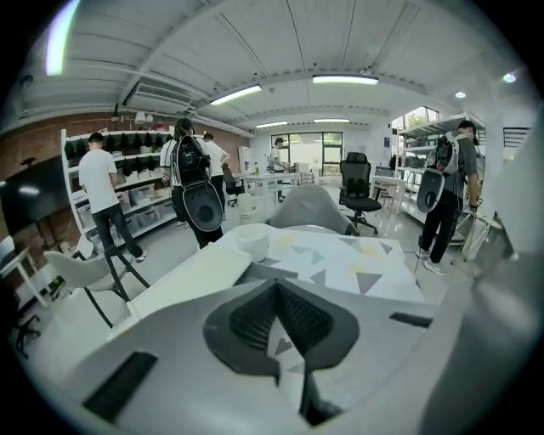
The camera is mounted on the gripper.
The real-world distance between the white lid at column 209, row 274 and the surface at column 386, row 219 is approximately 3.00 m.
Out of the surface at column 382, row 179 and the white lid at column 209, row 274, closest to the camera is the white lid at column 209, row 274.
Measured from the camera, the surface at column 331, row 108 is 3.35 m away.
